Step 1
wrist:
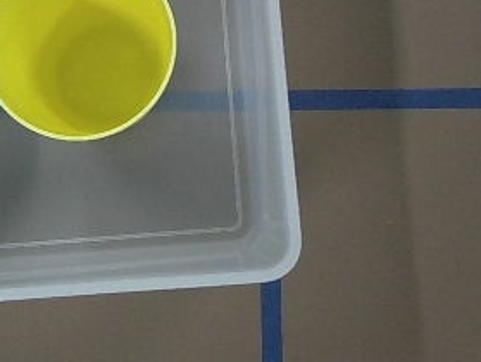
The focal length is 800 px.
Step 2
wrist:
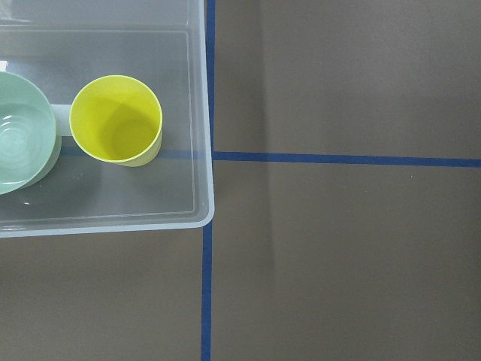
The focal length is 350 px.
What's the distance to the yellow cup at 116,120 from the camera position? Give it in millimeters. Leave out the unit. 367
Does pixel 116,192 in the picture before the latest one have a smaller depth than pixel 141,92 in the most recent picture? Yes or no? No.
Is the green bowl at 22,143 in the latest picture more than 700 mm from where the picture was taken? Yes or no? No.
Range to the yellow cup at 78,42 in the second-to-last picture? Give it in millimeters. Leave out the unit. 386
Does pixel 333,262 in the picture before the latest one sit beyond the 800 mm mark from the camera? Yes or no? No.
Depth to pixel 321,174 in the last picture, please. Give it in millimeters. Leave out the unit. 400
